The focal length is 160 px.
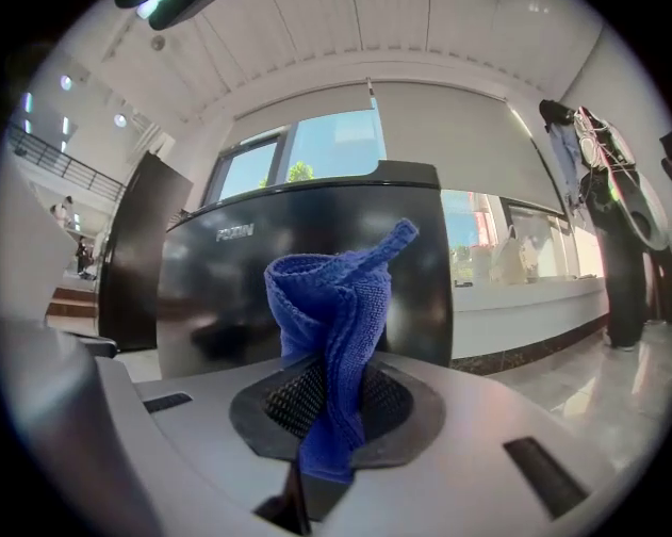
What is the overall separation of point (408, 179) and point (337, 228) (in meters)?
0.08

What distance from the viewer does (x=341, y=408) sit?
0.09 meters

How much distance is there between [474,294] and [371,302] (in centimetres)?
69.1

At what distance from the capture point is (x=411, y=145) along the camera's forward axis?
917 mm

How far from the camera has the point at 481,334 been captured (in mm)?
494

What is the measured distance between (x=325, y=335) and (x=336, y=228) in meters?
0.08

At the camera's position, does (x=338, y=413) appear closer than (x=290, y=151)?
Yes

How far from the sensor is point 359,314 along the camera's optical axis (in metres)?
0.09

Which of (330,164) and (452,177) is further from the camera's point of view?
(330,164)

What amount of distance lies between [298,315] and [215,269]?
0.12m

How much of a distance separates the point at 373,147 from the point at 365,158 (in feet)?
0.43

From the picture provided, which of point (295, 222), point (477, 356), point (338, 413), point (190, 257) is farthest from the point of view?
point (477, 356)

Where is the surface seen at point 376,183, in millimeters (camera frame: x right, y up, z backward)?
(36, 75, -130)

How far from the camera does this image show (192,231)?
16.6cm

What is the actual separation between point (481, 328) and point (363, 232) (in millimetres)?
737

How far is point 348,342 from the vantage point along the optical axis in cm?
8.5

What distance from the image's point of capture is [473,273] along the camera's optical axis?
59.3 cm

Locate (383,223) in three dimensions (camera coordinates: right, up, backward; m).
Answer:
(0.039, 0.037, -0.125)

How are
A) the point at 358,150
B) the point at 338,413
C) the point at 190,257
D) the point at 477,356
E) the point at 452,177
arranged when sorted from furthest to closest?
the point at 358,150 > the point at 452,177 > the point at 477,356 > the point at 190,257 > the point at 338,413

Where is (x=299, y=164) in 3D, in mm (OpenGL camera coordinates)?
(-306, 870, -1198)

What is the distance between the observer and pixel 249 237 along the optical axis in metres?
0.14

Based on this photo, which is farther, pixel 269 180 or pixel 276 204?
pixel 269 180

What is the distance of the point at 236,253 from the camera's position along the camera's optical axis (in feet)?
0.47
